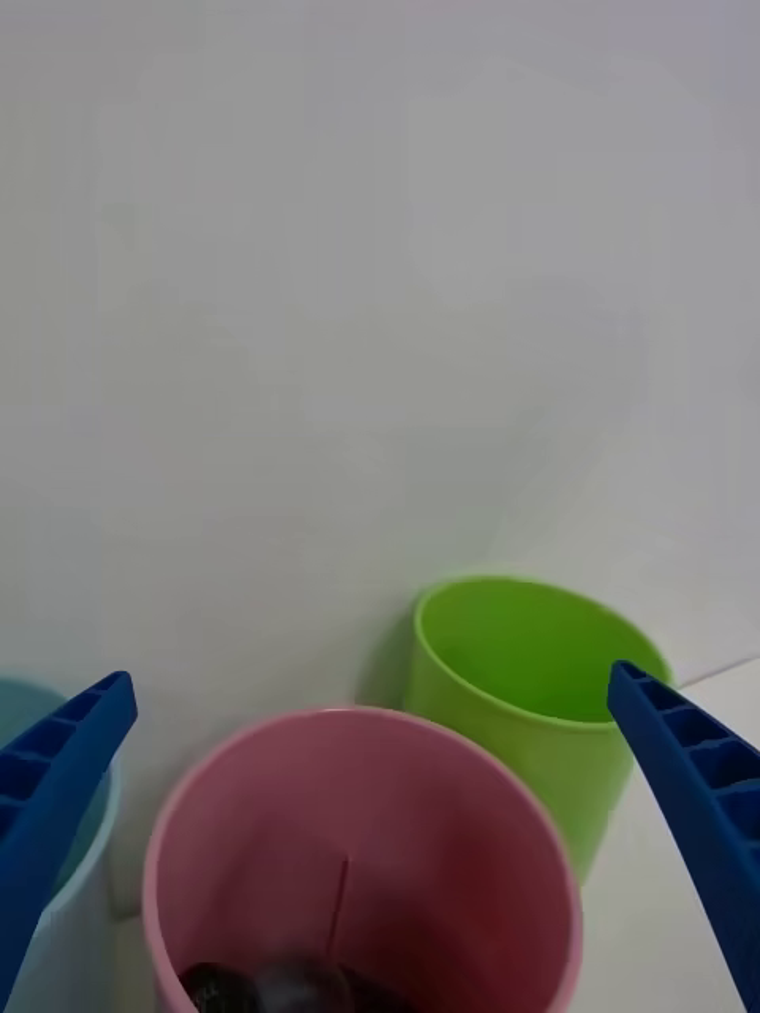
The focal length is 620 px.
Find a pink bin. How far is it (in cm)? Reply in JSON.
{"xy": [423, 863], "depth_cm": 32.4}
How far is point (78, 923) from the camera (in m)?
0.228
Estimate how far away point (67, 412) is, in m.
0.280
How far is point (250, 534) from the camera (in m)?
0.354
